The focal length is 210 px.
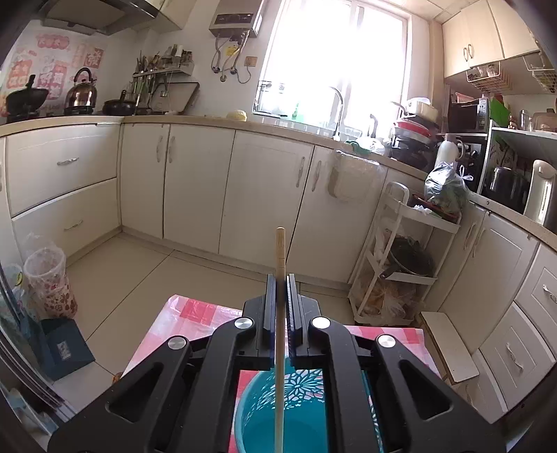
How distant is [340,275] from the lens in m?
1.14

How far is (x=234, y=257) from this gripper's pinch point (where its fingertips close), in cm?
106.8

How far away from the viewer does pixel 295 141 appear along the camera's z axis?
36.09 inches

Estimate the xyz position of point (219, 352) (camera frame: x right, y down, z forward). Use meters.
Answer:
(-0.020, 0.044, 0.063)

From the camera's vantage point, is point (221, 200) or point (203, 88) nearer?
point (221, 200)

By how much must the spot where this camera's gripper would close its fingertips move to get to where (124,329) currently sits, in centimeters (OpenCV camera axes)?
(-61.4, 38.1, 49.5)

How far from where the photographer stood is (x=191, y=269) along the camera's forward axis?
110.9 cm

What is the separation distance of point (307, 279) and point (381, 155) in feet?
2.50

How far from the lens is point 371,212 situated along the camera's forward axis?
986 mm

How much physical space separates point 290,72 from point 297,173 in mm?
951

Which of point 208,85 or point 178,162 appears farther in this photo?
point 208,85

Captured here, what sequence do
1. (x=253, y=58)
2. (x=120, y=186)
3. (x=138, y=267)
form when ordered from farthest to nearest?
1. (x=253, y=58)
2. (x=120, y=186)
3. (x=138, y=267)

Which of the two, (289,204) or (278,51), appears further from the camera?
(278,51)

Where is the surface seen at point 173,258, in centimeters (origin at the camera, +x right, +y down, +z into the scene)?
(-61.0, 18.7, 115.6)

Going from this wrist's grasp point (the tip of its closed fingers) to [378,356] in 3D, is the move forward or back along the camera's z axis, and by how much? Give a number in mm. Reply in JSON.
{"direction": "back", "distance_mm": 70}

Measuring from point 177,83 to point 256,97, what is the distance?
655 mm

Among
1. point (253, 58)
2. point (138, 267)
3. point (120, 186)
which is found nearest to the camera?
point (138, 267)

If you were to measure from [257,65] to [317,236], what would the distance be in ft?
4.20

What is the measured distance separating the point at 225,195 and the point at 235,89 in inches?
34.93

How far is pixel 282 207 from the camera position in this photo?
102.9 centimetres

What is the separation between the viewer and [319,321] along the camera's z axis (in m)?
0.08

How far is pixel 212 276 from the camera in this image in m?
1.10

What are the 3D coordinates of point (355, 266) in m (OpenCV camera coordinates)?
(0.428, 0.217, 1.099)

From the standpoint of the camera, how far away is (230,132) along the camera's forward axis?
0.93m

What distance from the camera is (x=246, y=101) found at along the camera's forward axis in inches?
53.01

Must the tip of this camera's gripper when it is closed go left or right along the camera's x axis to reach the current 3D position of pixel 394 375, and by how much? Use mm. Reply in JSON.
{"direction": "right", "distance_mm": 38}

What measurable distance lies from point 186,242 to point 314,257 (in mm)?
728
